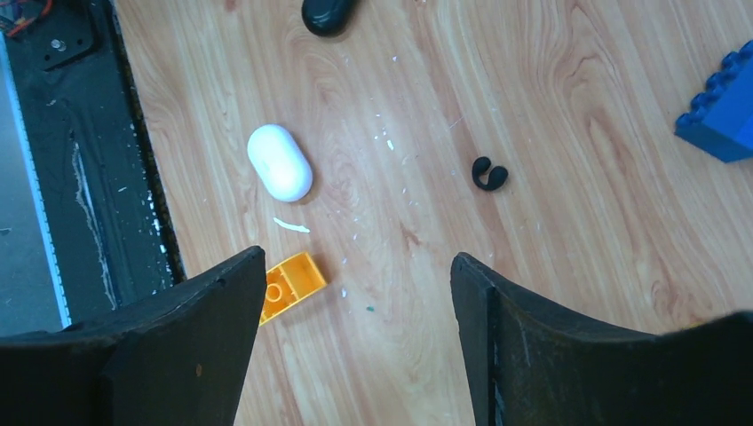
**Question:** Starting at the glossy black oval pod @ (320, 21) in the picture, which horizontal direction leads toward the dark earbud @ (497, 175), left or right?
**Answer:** Right

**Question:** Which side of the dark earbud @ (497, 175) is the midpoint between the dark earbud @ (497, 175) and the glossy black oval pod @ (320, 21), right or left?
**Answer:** Left

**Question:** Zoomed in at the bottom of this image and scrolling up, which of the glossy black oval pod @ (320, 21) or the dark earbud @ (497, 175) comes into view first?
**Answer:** The dark earbud

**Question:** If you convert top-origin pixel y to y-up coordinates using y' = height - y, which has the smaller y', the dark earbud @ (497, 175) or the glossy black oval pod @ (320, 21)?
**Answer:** The dark earbud

